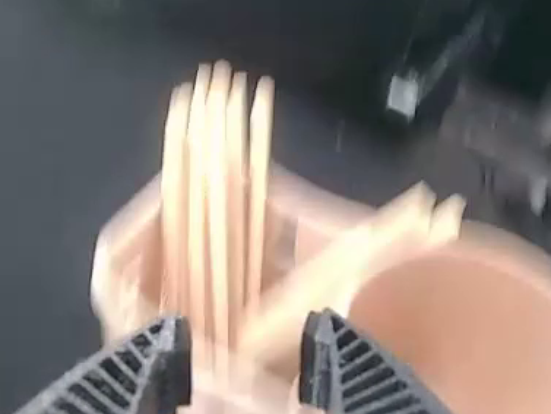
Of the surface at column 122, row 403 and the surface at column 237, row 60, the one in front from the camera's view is the surface at column 122, row 403.
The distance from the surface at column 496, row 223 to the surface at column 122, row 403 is 364 mm.
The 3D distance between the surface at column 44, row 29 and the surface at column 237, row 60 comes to 130 mm.
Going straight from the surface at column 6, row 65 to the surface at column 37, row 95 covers 31 mm.
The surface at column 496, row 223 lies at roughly 427 mm from the camera.
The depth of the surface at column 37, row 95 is 405 mm.
